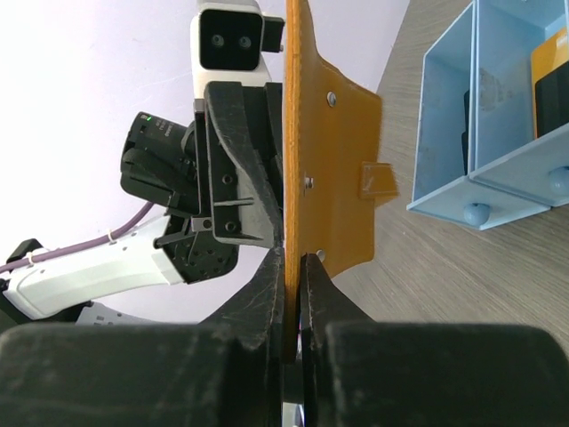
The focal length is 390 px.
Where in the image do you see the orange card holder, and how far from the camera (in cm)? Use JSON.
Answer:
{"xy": [328, 169], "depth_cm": 14.6}

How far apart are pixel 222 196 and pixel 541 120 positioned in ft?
0.779

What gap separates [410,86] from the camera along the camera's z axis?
547 millimetres

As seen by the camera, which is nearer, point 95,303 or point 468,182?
point 468,182

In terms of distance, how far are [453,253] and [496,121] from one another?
5.48 inches

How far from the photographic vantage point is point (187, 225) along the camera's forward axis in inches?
14.46

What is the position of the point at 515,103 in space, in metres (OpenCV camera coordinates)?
(0.175, -0.083, 0.281)

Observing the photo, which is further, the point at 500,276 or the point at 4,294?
the point at 4,294

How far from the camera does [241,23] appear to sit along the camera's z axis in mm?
253

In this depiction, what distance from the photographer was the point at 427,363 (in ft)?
0.104

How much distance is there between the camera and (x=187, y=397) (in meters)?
0.031

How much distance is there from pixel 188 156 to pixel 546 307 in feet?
0.955

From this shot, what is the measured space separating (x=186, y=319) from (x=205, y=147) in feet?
2.205

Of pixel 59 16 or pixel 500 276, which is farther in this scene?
pixel 59 16

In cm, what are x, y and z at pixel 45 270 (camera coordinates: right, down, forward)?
(-24.0, 5.8, 39.6)

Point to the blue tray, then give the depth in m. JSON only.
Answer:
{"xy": [457, 124], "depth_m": 0.355}

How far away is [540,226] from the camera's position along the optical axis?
0.907ft

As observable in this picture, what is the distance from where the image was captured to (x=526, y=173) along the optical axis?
23.3 cm

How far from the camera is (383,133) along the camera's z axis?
0.594m
